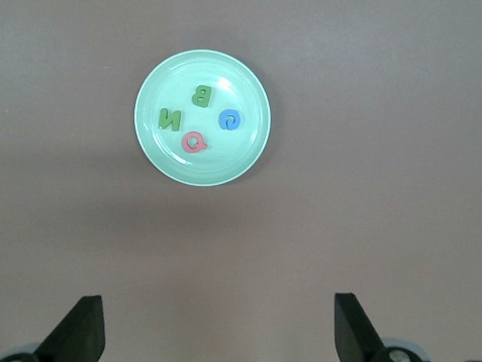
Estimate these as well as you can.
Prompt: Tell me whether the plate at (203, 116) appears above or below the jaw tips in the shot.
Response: above

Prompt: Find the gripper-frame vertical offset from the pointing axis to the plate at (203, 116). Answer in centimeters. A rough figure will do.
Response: 7 up

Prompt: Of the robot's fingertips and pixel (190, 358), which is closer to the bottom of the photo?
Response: pixel (190, 358)

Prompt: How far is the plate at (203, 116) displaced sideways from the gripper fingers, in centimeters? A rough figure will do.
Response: 5 to the left

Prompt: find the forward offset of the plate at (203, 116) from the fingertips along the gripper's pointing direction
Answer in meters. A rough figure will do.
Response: 0.44

